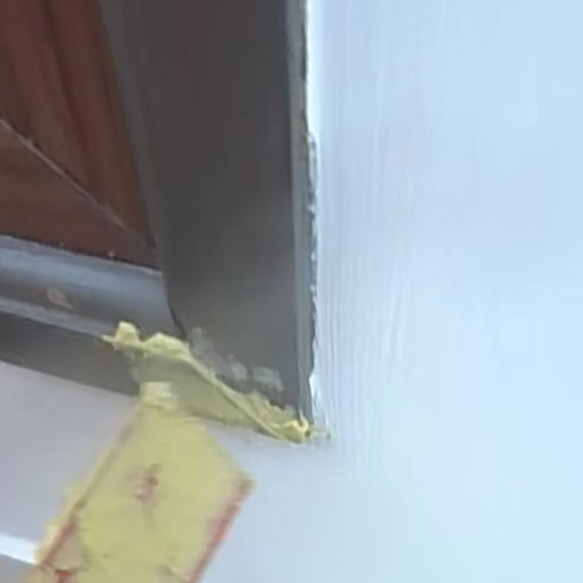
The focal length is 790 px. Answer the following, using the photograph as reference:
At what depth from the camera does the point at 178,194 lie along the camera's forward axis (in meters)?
0.105

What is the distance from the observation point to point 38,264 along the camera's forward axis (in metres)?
0.133

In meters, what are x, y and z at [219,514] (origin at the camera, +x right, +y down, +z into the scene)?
(-0.011, 0.035, 0.120)

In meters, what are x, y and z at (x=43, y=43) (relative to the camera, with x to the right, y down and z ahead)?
(-0.030, -0.029, 0.098)

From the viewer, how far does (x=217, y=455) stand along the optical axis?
121 millimetres

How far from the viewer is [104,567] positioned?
103 millimetres

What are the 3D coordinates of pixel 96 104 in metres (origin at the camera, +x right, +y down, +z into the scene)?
(-0.025, -0.023, 0.103)

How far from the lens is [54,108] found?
107 millimetres

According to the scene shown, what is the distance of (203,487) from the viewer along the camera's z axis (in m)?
0.118

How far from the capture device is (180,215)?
0.354ft

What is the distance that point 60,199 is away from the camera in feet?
0.398

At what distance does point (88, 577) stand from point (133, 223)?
52 millimetres

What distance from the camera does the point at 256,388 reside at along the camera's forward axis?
0.399ft
